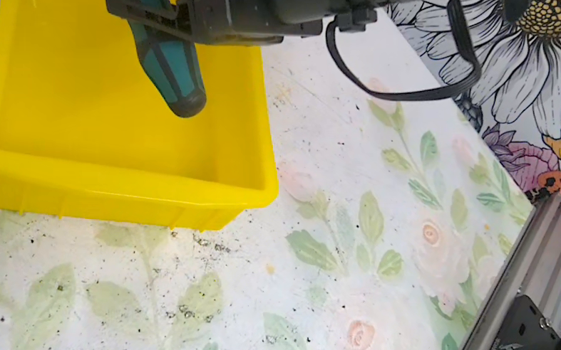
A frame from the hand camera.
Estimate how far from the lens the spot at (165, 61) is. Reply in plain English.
Looks like 271 millimeters.
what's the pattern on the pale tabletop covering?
pink roses and green leaves
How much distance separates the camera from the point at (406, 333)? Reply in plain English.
It's 433 millimeters away.
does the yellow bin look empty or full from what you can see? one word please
empty
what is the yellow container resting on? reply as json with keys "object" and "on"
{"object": "yellow container", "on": "floral-patterned surface"}
